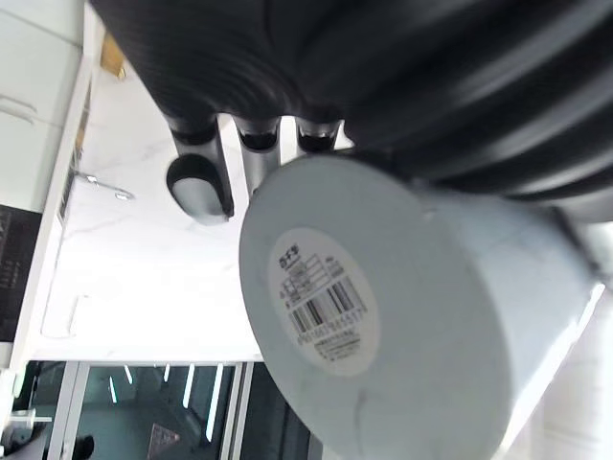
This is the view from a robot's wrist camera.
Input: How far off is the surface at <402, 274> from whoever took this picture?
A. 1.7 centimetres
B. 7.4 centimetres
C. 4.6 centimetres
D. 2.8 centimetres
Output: B. 7.4 centimetres
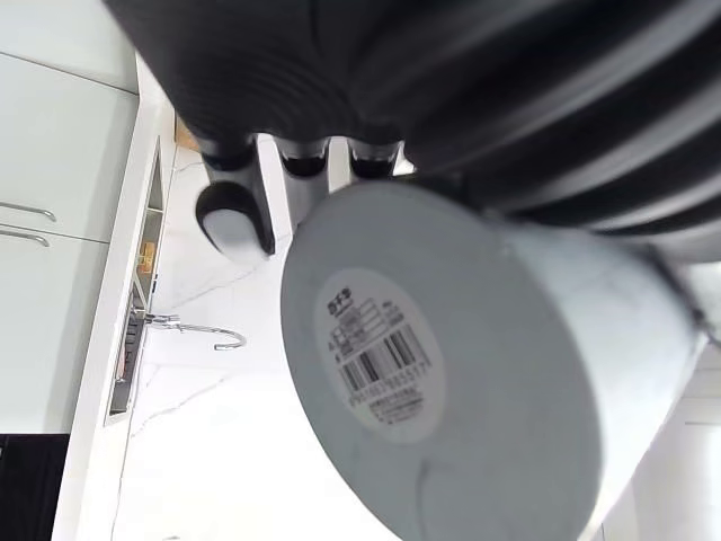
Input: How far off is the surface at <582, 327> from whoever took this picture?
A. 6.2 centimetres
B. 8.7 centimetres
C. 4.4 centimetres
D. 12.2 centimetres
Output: A. 6.2 centimetres
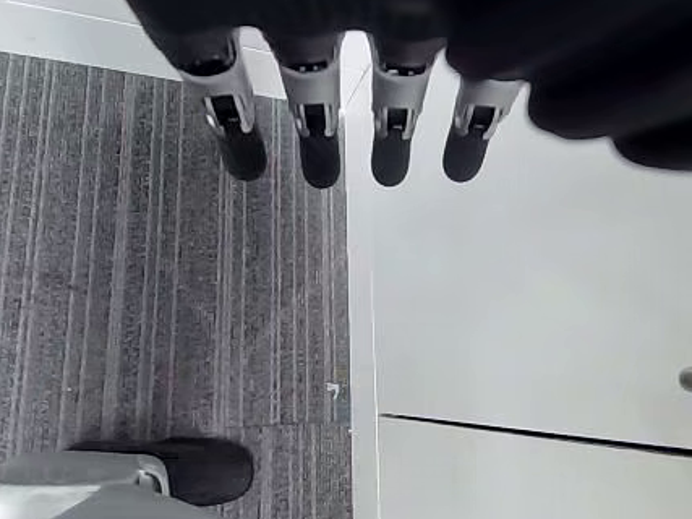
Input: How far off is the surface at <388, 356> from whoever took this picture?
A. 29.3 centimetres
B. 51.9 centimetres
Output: B. 51.9 centimetres
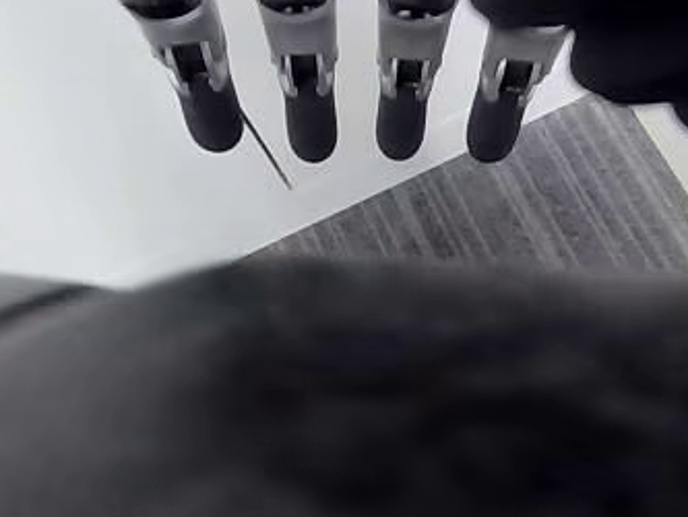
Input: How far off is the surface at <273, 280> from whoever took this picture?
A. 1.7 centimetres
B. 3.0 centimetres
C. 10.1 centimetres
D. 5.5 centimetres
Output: C. 10.1 centimetres
